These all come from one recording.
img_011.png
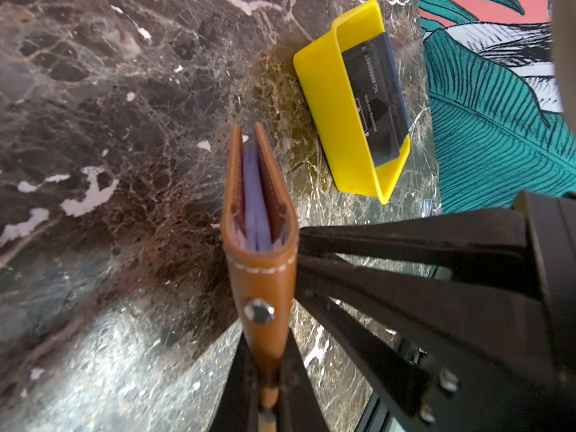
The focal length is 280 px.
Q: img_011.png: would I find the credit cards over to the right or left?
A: right
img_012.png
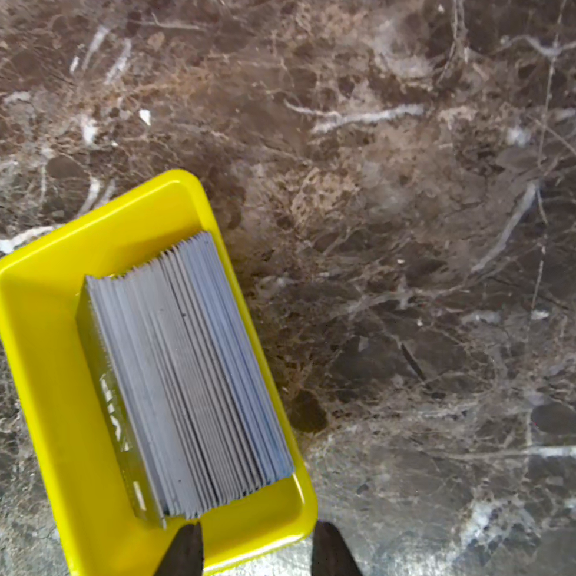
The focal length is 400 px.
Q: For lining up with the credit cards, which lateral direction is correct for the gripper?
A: left
